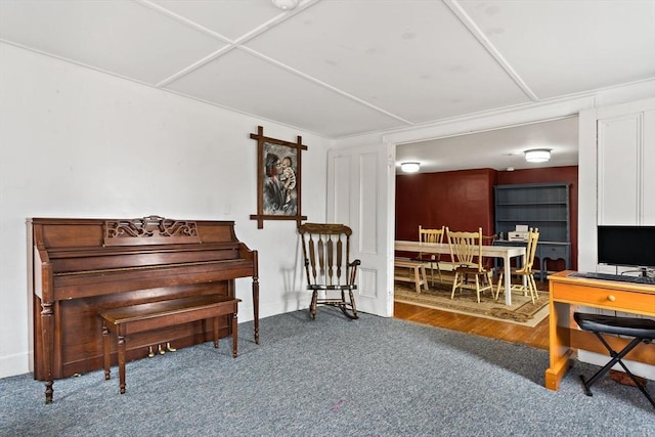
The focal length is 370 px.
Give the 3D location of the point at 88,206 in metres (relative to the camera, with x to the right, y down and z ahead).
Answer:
(-1.84, -0.09, 2.85)

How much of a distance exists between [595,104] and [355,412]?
9.92 ft

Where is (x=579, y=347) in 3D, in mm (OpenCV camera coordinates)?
(2008, 1026, 2941)

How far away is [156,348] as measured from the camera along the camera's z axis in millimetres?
3020

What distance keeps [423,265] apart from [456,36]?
427 centimetres

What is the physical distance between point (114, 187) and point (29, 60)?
3.31ft

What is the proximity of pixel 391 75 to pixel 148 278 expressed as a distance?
2.35m

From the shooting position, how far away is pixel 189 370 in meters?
2.72

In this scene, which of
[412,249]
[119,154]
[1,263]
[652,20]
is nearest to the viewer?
[652,20]

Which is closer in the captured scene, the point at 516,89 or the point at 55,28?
the point at 55,28

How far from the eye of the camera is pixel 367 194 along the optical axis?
4508mm

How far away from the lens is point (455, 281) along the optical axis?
541cm

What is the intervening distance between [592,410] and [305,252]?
2873mm

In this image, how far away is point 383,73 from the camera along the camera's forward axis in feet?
9.09

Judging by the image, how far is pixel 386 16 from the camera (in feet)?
6.56

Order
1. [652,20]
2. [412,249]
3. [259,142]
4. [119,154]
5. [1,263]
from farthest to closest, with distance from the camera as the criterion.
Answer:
[412,249]
[259,142]
[119,154]
[1,263]
[652,20]

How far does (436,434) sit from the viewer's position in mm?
1954

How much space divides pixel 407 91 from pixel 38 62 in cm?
278

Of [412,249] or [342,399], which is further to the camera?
[412,249]

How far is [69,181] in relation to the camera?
9.06 ft

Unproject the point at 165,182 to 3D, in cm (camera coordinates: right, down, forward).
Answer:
(-145, -32, 330)

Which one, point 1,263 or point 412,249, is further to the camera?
point 412,249

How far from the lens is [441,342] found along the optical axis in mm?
3426
